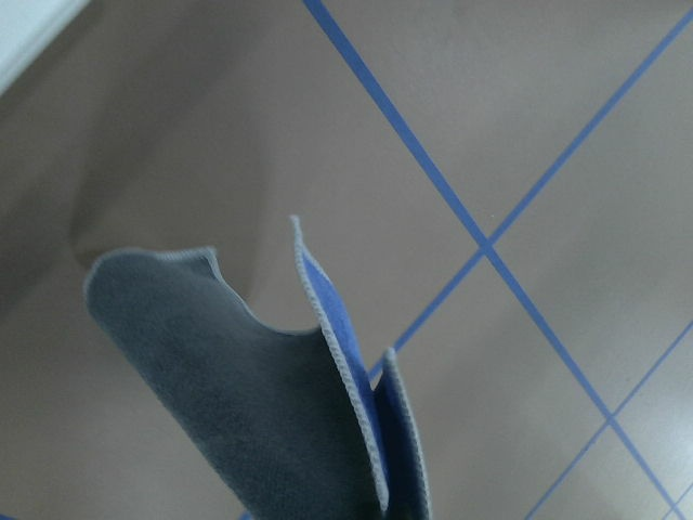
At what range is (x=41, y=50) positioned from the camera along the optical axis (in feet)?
0.861

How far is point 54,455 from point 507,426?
0.455m

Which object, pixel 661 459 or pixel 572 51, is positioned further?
pixel 661 459

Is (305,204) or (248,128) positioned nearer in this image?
(248,128)

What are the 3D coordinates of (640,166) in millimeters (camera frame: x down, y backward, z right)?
(-101, -523, 305)

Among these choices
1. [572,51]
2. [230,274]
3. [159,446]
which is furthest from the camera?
[572,51]

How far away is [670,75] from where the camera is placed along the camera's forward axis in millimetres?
494

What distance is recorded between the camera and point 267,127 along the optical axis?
0.332 meters

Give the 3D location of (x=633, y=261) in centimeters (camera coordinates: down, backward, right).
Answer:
(-0.2, -57.9, 33.0)

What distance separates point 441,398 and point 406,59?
324 millimetres

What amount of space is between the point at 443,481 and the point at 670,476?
55.6 centimetres

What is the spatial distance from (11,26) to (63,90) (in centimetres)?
3.6

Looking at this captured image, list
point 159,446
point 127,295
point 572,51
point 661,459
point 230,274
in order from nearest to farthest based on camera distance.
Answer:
point 127,295 → point 230,274 → point 159,446 → point 572,51 → point 661,459

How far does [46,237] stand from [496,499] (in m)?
0.580

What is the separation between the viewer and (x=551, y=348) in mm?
566

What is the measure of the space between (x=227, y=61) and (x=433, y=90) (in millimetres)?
156

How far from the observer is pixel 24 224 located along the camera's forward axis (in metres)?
0.288

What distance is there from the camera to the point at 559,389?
0.602m

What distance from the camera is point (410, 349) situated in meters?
0.465

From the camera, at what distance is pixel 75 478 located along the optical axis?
14.07 inches

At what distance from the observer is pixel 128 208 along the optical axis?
12.22 inches

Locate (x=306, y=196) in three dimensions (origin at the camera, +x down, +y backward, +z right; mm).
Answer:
(-48, -362, -29)

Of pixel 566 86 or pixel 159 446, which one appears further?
pixel 566 86
